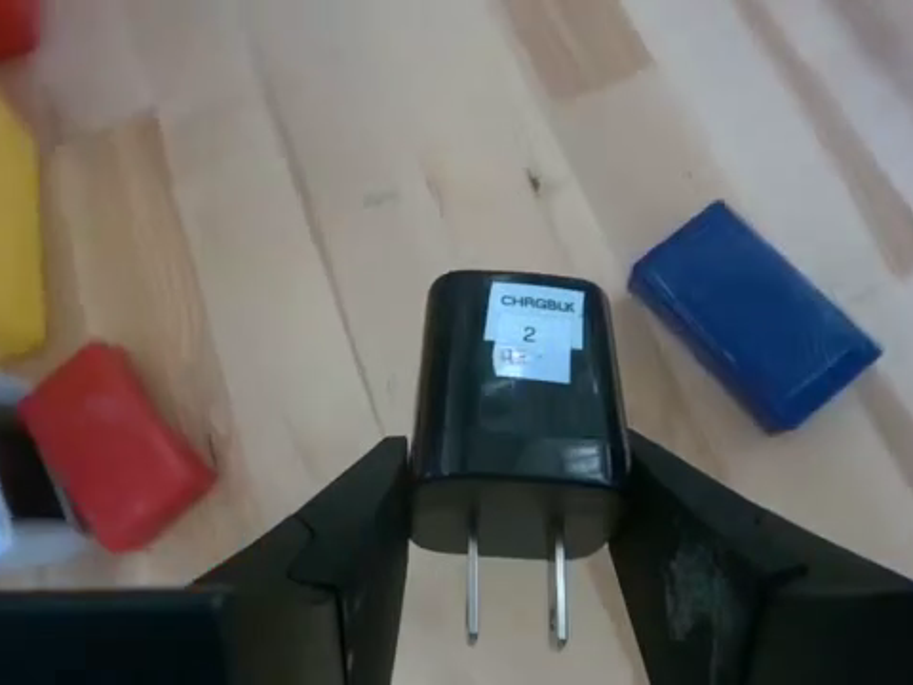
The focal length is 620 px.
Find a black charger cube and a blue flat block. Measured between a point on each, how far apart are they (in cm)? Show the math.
Black charger cube: pixel (522, 371), depth ≈ 9.2 cm
Blue flat block: pixel (756, 313), depth ≈ 17.0 cm
Gap in the image plane ≈ 7.5 cm
Depth gap = 17.0 − 9.2 = 7.8 cm
Straight-line distance = √(gap in the image plane² + depth gap²) = √(7.5² + 7.8²) = 10.8 cm
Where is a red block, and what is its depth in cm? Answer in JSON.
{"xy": [118, 448], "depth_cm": 18.7}
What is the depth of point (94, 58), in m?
0.25
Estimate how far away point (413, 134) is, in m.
0.22
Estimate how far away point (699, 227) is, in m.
0.18
